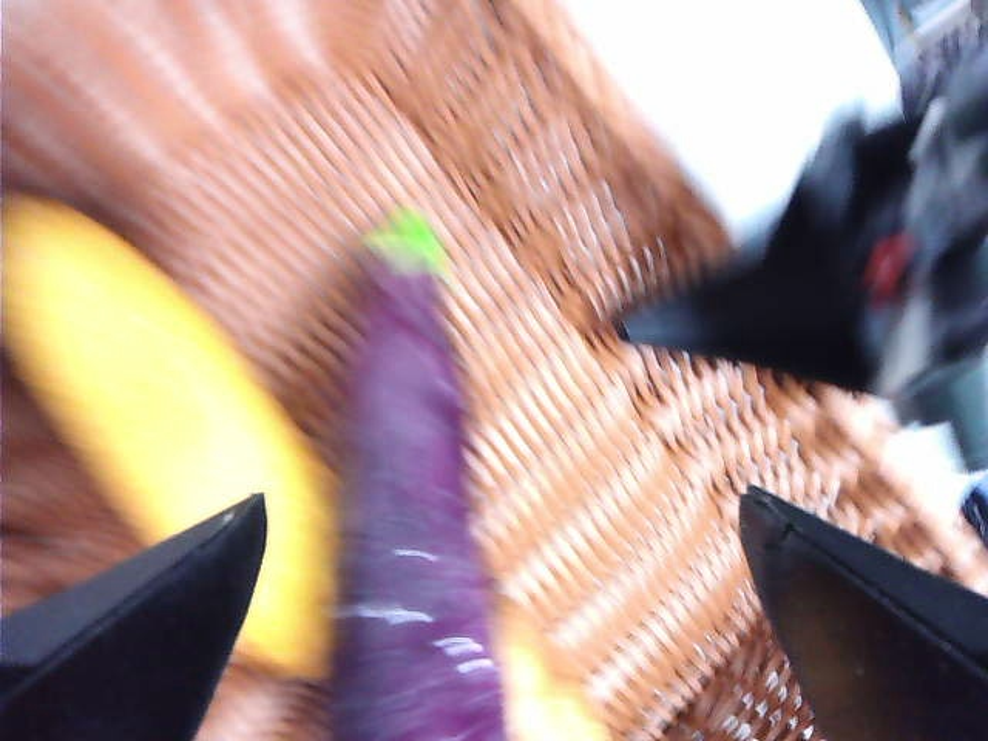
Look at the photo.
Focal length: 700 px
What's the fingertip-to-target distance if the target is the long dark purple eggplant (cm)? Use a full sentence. Right now, the long dark purple eggplant is 6 cm from the gripper tips.
